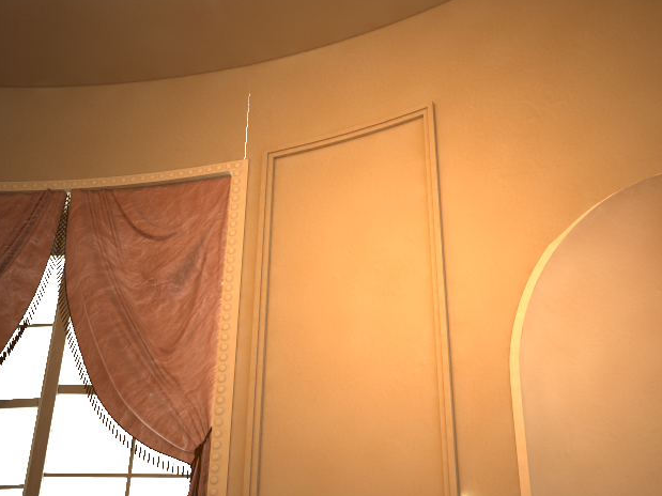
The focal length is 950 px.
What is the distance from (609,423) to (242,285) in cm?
135

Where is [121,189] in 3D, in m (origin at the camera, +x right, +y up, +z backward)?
(-0.82, 0.23, -3.80)

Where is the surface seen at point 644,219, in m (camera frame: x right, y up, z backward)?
(0.96, 0.09, -2.85)

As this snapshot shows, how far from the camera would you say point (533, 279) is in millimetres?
2841

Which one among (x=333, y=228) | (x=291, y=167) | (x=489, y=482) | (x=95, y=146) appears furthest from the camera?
(x=95, y=146)

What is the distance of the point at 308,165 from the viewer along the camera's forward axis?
3.58m

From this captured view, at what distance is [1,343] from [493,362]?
179cm

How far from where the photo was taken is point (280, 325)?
3.25m

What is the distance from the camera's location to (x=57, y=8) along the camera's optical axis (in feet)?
12.2

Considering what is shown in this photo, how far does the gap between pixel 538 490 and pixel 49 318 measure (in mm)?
2060

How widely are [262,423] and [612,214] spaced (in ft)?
4.24

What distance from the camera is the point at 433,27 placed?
3.62 metres

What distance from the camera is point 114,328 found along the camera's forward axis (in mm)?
3438

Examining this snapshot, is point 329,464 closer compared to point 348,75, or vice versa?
point 329,464

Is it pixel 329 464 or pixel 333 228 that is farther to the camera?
pixel 333 228

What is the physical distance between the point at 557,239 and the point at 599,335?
345mm

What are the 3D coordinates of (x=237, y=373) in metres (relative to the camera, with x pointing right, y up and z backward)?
(-0.31, -0.42, -3.22)

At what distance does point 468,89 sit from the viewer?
11.0 ft

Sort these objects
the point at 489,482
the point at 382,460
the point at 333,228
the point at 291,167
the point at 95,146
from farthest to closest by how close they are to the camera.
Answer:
the point at 95,146, the point at 291,167, the point at 333,228, the point at 382,460, the point at 489,482

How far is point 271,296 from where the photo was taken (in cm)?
333

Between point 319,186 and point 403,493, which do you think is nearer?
point 403,493

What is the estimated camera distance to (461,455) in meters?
2.71

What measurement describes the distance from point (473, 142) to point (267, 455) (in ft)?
4.10
